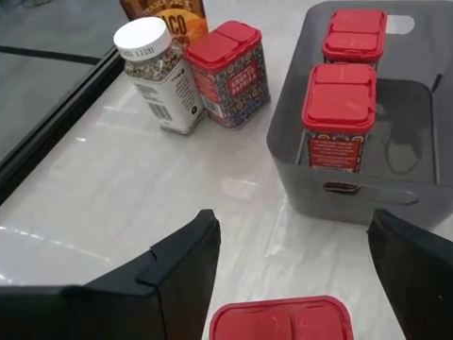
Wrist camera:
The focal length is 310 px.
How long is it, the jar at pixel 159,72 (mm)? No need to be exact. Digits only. 119
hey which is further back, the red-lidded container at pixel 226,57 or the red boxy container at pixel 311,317 red-lidded container
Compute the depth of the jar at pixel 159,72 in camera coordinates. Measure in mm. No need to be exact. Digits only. 289
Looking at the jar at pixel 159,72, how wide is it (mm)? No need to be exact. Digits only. 55
